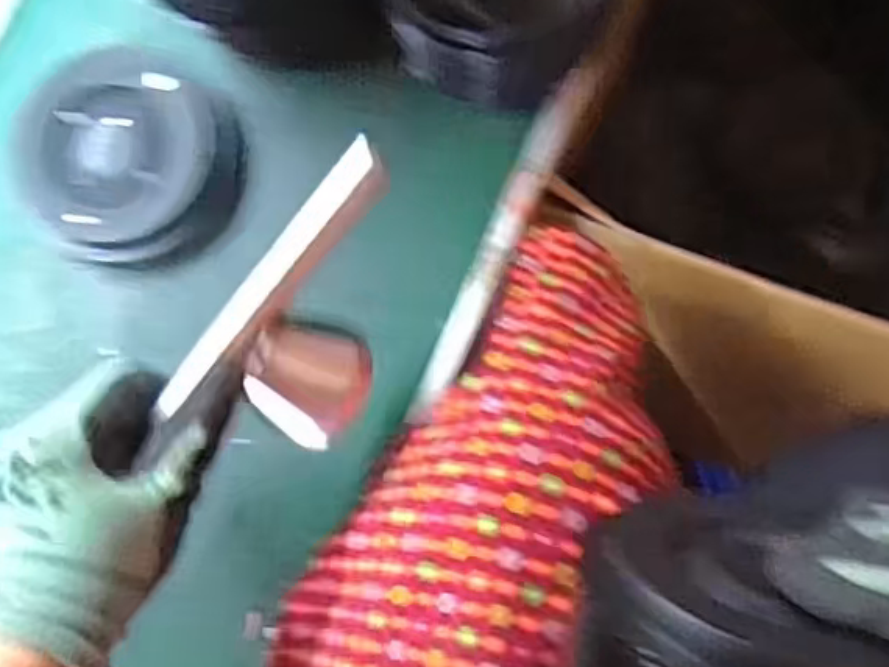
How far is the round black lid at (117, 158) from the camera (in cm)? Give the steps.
Edge pixels: (14, 158), (248, 158)
Real span ≈ 13.0 cm
Span in pixels = 248 - 14 = 234 px
Focal length ≈ 910 px
Distance from the camera = focal length · real span / span in pixels = 910 · 13.0 / 234 = 50.6 cm
